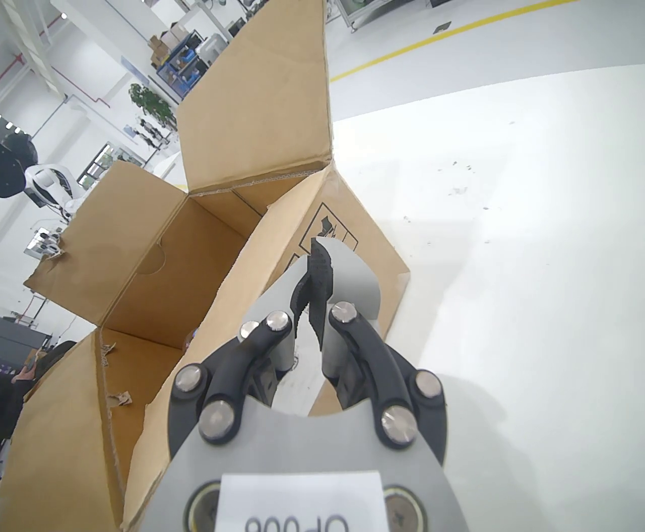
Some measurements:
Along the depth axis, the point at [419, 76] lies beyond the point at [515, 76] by 46.6 cm.
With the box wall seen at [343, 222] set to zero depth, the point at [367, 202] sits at 17.0 cm.
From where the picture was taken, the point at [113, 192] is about 30.0 cm away.
